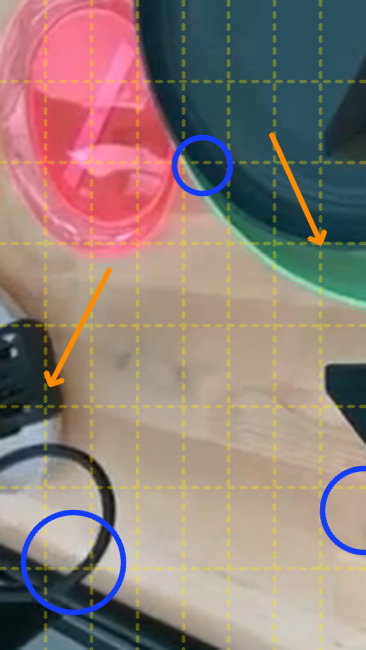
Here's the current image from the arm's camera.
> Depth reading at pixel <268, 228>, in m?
Depth: 0.339 m.
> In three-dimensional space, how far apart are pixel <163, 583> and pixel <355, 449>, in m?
Close to 0.218 m.
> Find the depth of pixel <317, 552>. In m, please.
Approximately 0.443 m.
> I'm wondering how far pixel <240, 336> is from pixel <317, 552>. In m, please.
I get 0.136 m.
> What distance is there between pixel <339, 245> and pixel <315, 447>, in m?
Somewhere around 0.149 m.
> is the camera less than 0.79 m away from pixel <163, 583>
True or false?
true
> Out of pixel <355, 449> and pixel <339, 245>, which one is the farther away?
Pixel <355, 449> lies farther out.
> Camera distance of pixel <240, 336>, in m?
Its depth is about 0.436 m.
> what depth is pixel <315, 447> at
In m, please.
Close to 0.422 m.
